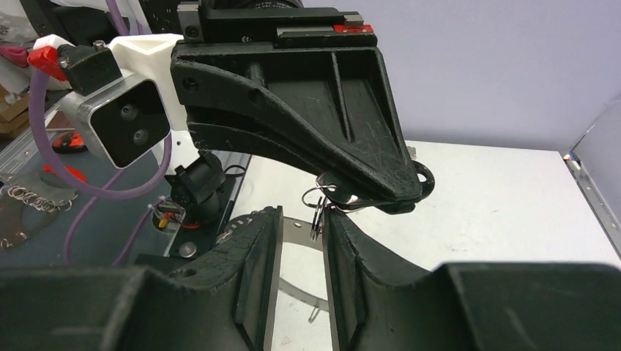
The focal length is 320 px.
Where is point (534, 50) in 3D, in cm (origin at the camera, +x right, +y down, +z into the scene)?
(42.3, -23.3, 58.8)

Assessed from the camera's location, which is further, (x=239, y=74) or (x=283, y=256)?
(x=283, y=256)

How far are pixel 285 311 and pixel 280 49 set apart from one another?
1.441 feet

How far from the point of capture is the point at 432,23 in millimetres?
577

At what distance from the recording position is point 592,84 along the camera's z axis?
620 millimetres

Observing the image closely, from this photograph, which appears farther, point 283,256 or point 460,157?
point 460,157

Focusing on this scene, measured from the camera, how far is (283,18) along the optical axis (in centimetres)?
15.6

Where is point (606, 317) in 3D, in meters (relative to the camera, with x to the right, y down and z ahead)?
(0.029, 0.014, 0.031)

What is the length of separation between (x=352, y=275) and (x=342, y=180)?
0.066 meters

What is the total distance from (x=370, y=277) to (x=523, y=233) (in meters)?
0.653

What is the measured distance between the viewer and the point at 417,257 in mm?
556

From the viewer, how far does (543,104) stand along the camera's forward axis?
2.182 ft

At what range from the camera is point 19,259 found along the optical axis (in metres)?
0.553

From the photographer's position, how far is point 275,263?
124 mm

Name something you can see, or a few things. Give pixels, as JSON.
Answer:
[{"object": "grey ring", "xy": [293, 229]}]

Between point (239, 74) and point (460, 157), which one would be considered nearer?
point (239, 74)

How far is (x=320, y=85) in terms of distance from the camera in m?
0.159

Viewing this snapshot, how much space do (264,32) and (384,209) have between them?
106 millimetres
